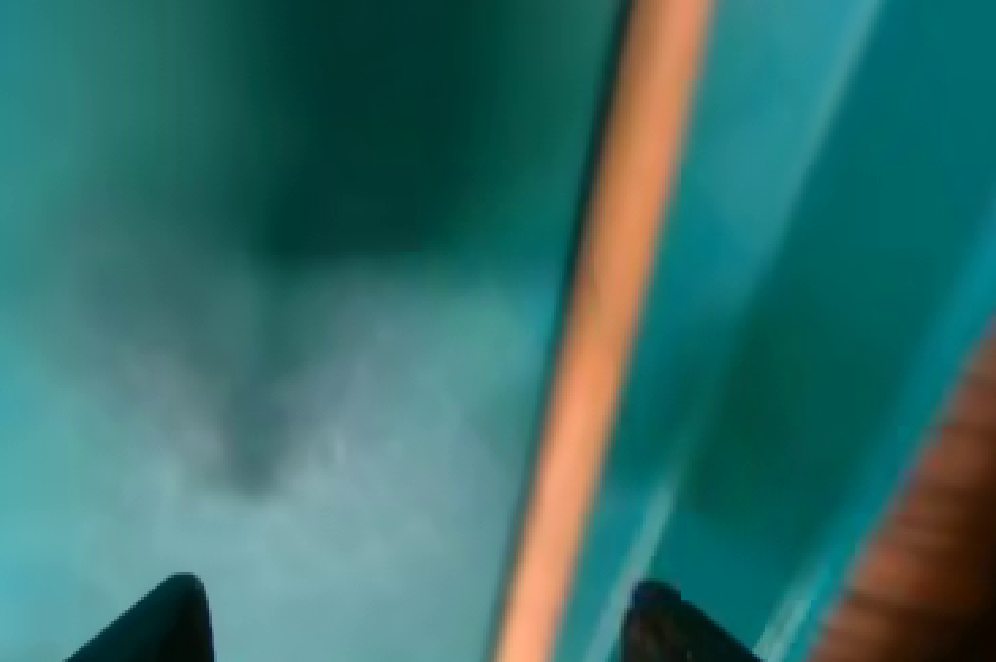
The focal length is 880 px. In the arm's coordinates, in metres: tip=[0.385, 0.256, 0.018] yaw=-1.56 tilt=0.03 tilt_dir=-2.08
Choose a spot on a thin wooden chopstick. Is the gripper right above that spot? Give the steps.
Thin wooden chopstick: at (617, 335)
Spot straight below the gripper: (409, 521)
Gap right in the image ≈ 0.023 m
Gap up in the image ≈ 0.027 m
Image right, in the arm's axes = (cos(yaw), sin(yaw)) = (cos(-1.56), sin(-1.56)) = (0.011, -1.000)
Image up, in the arm's axes = (-sin(yaw), cos(yaw)) = (1.000, 0.011)
Move = gap right · image right + gap up · image up = 0.023 · (0.011, -1.000) + 0.027 · (1.000, 0.011) = (0.027, -0.023) m
New position = tip + move = (0.385, 0.256) + (0.027, -0.023) = (0.412, 0.233) m
Distance to move = √(0.027² + (-0.023)²) = 0.035 m
Lined up (within 0.02 m)? 0.035 ≥ 0.02, so no
